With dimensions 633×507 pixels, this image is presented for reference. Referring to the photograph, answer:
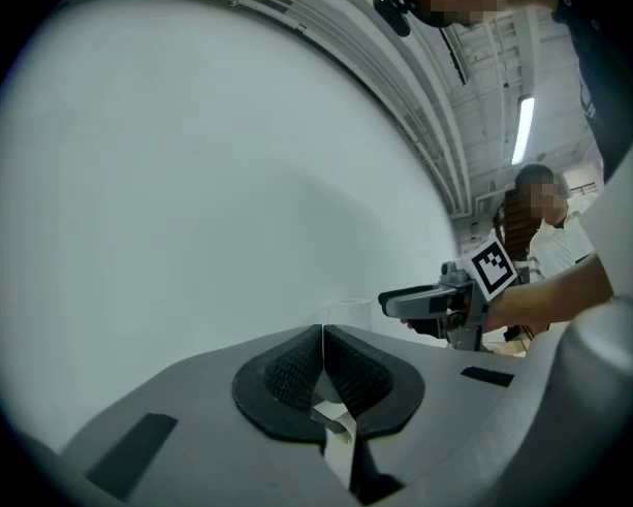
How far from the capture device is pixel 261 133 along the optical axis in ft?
0.761

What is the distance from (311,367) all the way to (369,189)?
1.556ft

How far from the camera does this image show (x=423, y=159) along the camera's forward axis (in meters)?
1.571

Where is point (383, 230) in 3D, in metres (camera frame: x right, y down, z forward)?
(0.205, -0.069, 0.450)

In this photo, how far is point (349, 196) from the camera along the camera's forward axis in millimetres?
364

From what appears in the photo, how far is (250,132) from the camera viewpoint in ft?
0.713

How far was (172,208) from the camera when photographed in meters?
0.140

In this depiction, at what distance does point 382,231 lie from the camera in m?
0.443

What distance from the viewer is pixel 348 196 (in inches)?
14.18

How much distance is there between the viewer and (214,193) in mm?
174

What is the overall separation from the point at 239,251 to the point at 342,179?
29.8 cm

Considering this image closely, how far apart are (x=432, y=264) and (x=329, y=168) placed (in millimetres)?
880

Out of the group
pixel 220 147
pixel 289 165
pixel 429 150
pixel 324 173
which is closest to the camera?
pixel 220 147

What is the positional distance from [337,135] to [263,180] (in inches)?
12.76

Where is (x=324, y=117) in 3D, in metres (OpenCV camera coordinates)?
(0.025, -0.410, 0.376)

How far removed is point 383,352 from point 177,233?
21.6cm

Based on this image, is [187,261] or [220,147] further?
[220,147]

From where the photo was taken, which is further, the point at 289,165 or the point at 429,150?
the point at 429,150

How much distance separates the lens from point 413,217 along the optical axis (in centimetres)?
70.8

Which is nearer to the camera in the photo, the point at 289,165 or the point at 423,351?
the point at 423,351

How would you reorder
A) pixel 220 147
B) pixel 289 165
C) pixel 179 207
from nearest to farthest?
pixel 179 207
pixel 220 147
pixel 289 165

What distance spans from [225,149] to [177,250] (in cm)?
16.3

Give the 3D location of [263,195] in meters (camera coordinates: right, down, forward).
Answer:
(-0.080, -0.088, 0.220)
